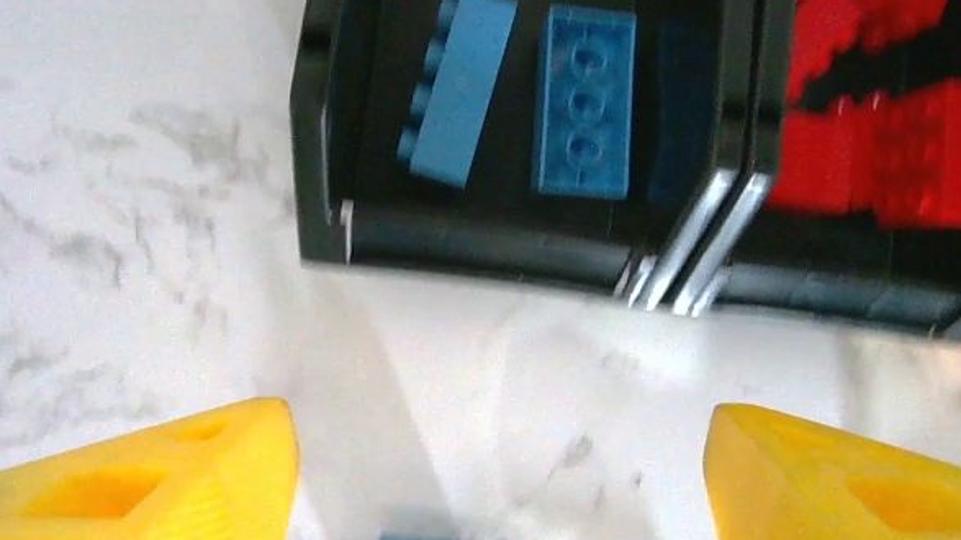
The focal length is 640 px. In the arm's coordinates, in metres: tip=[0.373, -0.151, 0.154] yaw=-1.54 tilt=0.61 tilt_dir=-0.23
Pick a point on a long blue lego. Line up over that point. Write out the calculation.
Long blue lego: at (473, 25)
Where the gripper would land: (433, 342)
Gap right in the picture ≈ 0.009 m
Gap up in the picture ≈ 0.107 m
Picture right, in the arm's axes = (cos(yaw), sin(yaw)) = (cos(-1.54), sin(-1.54)) = (0.031, -1.000)
Picture up, in the arm's axes = (-sin(yaw), cos(yaw)) = (1.000, 0.031)
Move = gap right · picture right + gap up · picture up = 0.009 · (0.031, -1.000) + 0.107 · (1.000, 0.031) = (0.107, -0.006) m
Target = tip + move = (0.373, -0.151) + (0.107, -0.006) = (0.480, -0.157) m
Distance to move = √(0.107² + (-0.006)²) = 0.107 m
Already lined up (within 0.02 m)? 0.107 ≥ 0.02, so no
